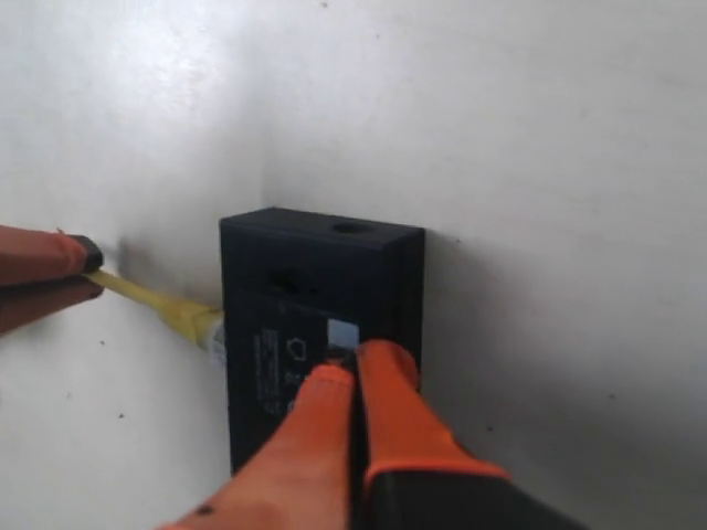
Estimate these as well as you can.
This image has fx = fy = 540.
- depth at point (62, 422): 10 inches.
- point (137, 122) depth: 7 inches.
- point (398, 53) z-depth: 5 inches.
